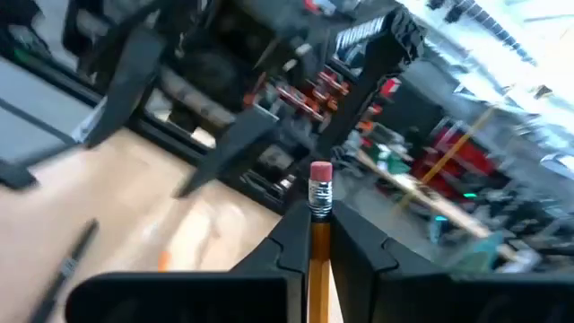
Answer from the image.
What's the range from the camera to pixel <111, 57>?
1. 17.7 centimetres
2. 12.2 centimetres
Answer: 1
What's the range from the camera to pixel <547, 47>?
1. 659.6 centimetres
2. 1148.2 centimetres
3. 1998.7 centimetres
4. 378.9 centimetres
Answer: 4
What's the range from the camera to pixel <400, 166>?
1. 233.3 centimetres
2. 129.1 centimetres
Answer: 1
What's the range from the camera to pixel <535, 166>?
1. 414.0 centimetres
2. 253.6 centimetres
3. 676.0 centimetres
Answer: 1
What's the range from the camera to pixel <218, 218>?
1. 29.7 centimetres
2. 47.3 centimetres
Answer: 2
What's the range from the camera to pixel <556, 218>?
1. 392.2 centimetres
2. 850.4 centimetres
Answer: 1
